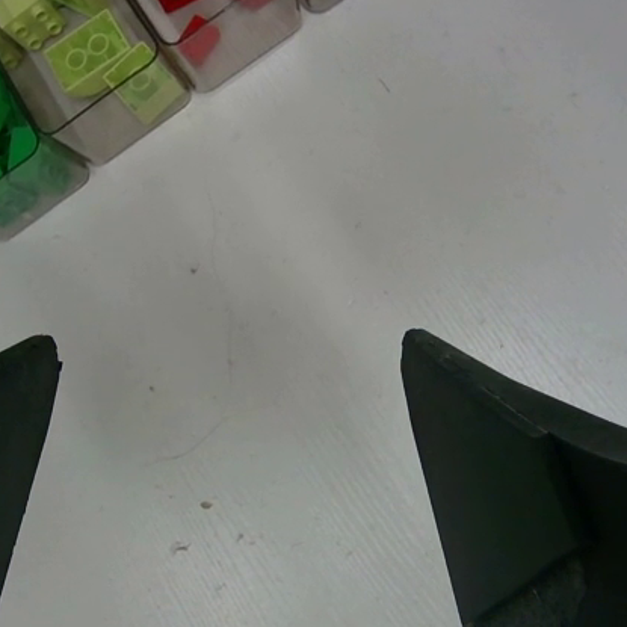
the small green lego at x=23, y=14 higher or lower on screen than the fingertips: higher
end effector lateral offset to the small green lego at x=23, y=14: left by 0.128 metres
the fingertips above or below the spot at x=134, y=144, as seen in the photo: below
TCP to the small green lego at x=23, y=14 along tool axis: 0.261 metres
